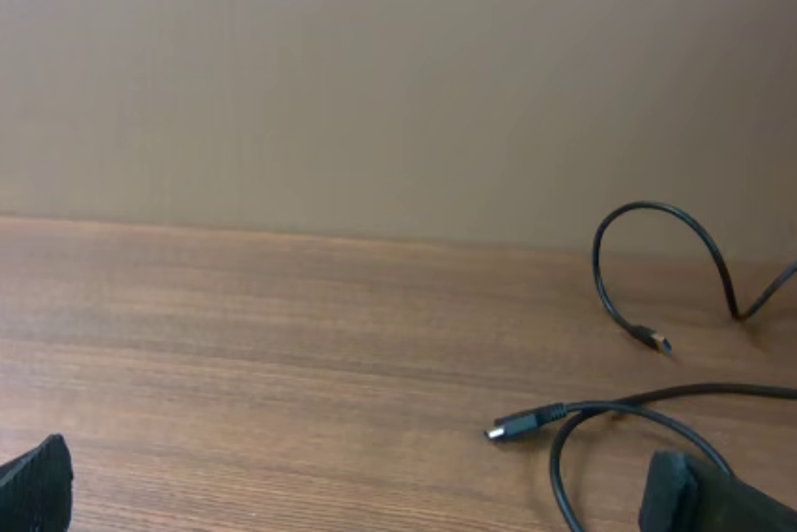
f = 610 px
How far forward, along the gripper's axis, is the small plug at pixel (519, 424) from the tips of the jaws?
22.5 cm
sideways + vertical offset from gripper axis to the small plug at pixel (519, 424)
9.3 cm right and 17.7 cm down
